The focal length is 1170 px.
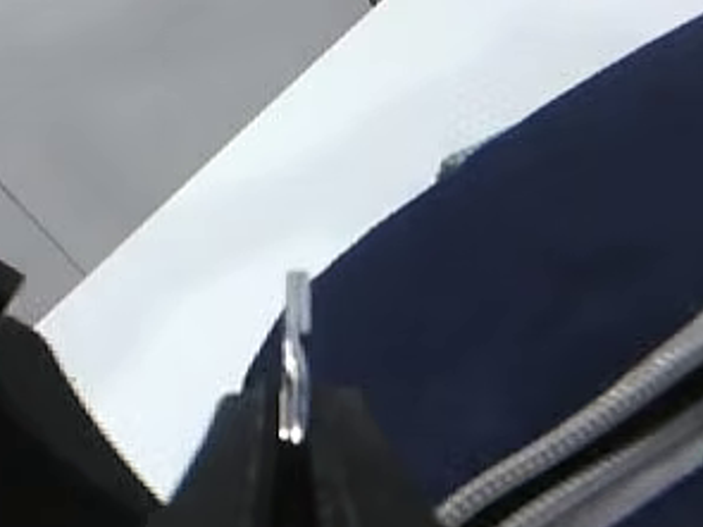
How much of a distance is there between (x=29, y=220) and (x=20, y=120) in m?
0.110

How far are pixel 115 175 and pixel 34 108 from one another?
0.121m

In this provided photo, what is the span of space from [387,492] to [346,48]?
2.288 feet

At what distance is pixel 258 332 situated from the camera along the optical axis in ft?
2.021

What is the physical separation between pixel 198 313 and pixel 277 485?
56.2 cm

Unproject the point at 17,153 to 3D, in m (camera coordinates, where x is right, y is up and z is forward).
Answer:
(-0.343, 0.113, 1.187)

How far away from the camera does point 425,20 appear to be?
0.749 metres

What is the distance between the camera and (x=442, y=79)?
694 mm

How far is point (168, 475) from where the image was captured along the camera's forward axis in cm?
57.6

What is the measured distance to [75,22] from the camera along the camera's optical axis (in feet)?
3.820

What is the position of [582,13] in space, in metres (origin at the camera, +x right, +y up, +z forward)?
(0.131, 0.143, 0.667)

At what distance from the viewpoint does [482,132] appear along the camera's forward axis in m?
0.641

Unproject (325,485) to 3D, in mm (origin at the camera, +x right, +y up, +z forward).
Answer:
(-2, -18, 96)

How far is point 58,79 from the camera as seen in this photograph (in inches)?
46.45

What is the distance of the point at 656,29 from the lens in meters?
0.624

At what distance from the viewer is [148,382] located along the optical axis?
0.633 metres
